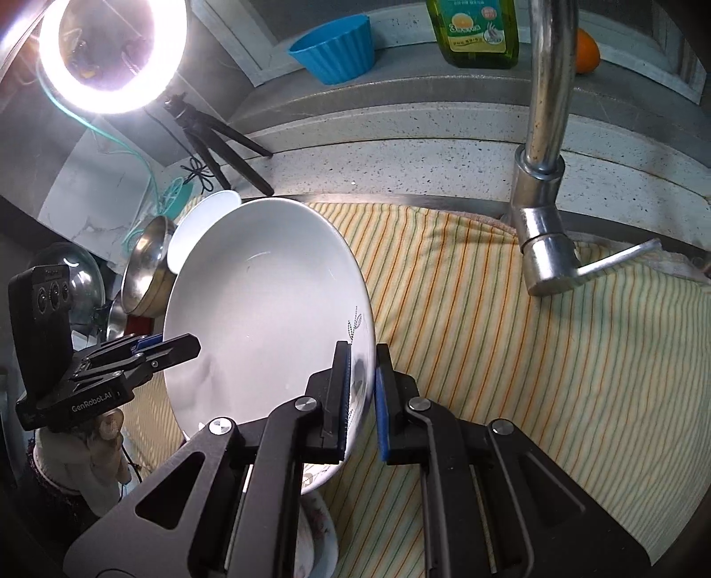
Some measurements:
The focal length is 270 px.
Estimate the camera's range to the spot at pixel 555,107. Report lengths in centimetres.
8.7 centimetres, roughly.
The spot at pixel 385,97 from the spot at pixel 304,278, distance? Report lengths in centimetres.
Close to 25.7 centimetres.
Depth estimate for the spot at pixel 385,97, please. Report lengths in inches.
I'd say 10.9 inches.
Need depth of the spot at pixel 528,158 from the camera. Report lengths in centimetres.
Looks like 13.3 centimetres.
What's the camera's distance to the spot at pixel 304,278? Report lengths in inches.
I'd estimate 6.2 inches.
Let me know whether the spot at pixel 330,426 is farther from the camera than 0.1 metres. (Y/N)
N.
